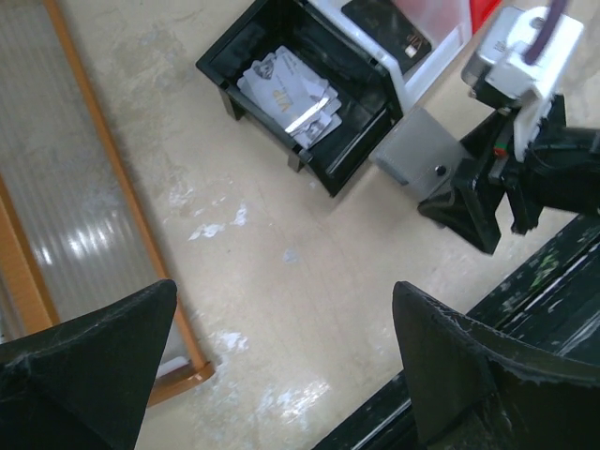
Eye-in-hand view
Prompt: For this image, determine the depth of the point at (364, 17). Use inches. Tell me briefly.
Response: The depth of the point at (364, 17) is 16.3 in.

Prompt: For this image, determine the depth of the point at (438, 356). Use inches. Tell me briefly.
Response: The depth of the point at (438, 356) is 3.9 in.

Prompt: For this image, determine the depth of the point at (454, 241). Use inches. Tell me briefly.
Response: The depth of the point at (454, 241) is 16.6 in.

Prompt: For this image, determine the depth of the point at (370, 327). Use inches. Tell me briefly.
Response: The depth of the point at (370, 327) is 16.1 in.

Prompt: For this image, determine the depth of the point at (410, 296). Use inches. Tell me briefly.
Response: The depth of the point at (410, 296) is 4.9 in.

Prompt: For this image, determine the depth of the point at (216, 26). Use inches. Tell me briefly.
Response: The depth of the point at (216, 26) is 16.5 in.

